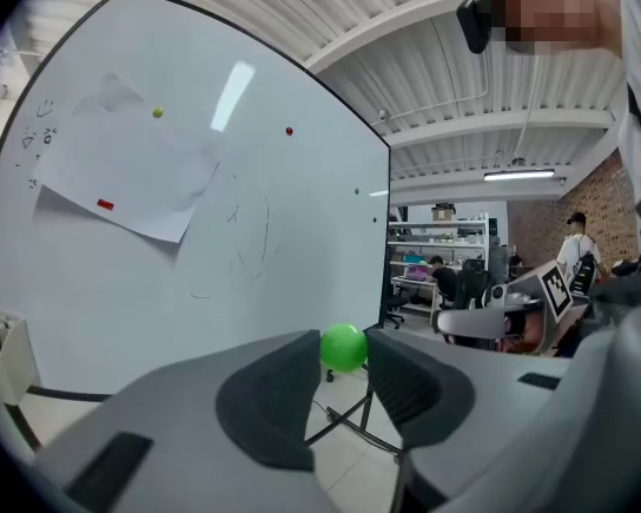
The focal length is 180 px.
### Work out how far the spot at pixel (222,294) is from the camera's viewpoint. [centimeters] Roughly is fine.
36

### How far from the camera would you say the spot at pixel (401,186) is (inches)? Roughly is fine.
170

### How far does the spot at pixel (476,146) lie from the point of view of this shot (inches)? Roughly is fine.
84

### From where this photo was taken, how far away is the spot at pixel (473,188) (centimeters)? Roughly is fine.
339

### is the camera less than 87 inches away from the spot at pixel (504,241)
no

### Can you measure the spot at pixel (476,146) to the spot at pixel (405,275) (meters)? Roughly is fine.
3.11

